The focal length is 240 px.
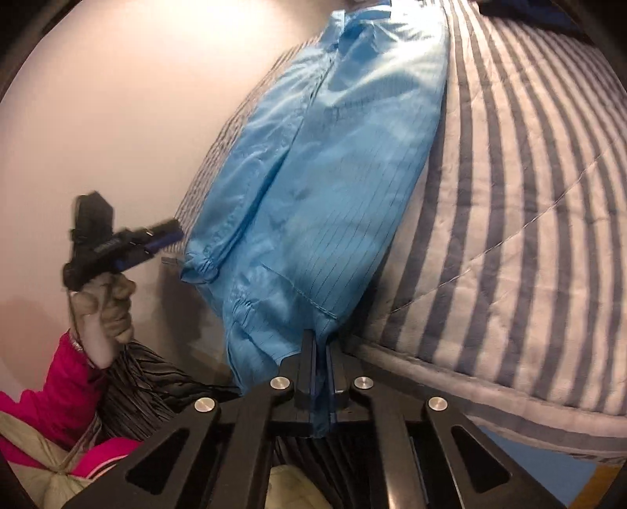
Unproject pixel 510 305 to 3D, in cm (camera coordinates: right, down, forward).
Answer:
(10.1, 1.9, 9.1)

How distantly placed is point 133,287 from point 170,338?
1.167ft

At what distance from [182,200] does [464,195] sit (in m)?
0.582

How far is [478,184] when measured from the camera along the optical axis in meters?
0.119

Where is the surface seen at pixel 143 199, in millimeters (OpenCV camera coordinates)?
(-385, -161, 451)

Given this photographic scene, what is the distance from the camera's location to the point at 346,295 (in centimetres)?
12.7

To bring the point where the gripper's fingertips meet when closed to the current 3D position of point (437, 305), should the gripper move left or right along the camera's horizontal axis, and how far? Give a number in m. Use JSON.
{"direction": "right", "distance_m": 0.070}

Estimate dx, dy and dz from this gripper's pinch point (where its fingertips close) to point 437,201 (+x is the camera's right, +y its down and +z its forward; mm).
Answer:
(81, -80, 8)

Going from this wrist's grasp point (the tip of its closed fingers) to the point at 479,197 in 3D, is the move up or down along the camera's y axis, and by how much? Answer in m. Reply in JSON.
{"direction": "up", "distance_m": 0.079}

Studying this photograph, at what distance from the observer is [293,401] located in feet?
0.251

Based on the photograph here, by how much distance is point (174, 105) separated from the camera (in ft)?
1.430

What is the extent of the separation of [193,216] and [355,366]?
0.458m

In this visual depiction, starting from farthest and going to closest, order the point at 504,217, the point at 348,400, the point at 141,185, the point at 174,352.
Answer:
the point at 174,352 → the point at 141,185 → the point at 504,217 → the point at 348,400

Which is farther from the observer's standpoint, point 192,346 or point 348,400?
point 192,346

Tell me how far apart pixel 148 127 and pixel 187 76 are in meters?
0.181

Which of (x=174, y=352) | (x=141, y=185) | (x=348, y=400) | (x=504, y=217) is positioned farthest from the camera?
(x=174, y=352)

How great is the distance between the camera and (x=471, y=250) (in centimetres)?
11.6

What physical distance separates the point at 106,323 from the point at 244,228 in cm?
23.5

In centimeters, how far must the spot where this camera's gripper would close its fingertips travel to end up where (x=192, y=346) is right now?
61.9

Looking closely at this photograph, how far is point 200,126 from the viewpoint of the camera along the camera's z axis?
0.502m

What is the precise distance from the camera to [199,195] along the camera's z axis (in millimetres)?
467

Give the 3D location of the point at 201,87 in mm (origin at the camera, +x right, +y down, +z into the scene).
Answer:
(-289, -480, 467)

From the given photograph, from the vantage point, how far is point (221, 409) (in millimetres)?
69

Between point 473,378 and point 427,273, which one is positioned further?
point 427,273

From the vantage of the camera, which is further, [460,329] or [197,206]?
[197,206]

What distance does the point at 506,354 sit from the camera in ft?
0.282

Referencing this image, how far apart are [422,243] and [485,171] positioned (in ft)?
0.218
